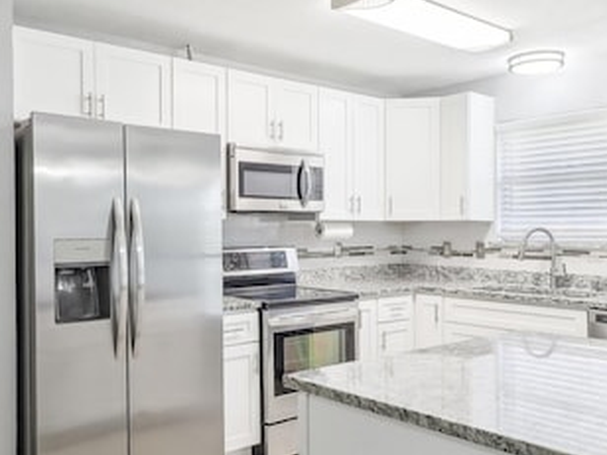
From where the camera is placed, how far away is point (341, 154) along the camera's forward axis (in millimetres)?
4535

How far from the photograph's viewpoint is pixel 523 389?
1.61 m

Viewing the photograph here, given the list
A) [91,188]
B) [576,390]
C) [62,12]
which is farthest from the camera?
[62,12]

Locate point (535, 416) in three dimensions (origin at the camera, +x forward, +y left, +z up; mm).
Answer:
(1380, -481, -398)

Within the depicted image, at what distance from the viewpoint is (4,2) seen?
2.57 meters

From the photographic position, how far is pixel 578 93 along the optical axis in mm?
4464

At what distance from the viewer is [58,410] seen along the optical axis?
256 centimetres

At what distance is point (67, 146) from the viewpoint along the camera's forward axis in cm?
263

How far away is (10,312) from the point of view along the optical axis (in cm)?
255

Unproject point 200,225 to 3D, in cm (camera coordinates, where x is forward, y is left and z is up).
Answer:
(307, 50, 1)

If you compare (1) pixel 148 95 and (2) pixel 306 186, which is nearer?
(1) pixel 148 95

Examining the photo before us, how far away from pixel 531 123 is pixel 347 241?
1.52m

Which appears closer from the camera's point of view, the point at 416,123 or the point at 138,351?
the point at 138,351

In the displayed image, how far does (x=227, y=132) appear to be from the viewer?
386 centimetres

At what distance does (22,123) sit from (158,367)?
1237mm

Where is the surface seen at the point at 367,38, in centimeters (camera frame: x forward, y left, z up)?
(395, -37, 111)

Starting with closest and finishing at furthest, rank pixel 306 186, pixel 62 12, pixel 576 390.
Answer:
pixel 576 390, pixel 62 12, pixel 306 186

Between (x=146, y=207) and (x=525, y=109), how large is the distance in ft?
9.84

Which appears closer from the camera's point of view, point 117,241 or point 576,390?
point 576,390

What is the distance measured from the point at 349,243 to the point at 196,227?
2112 millimetres

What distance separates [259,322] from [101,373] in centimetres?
108

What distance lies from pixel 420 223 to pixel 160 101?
255cm

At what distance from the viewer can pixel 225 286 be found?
4021 mm
